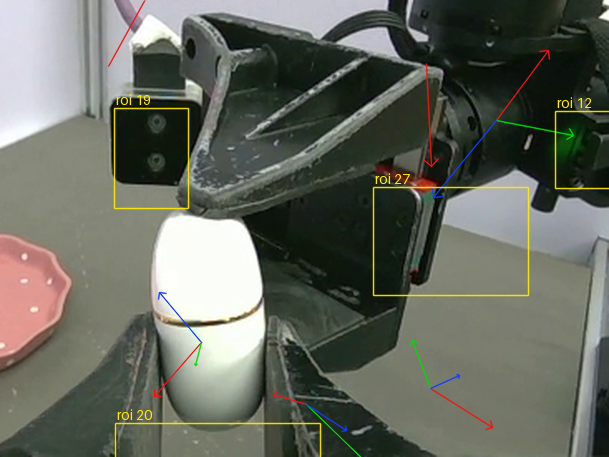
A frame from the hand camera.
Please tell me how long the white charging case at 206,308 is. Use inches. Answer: 1.7
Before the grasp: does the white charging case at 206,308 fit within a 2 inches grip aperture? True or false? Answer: True
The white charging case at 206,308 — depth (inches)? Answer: 4.8
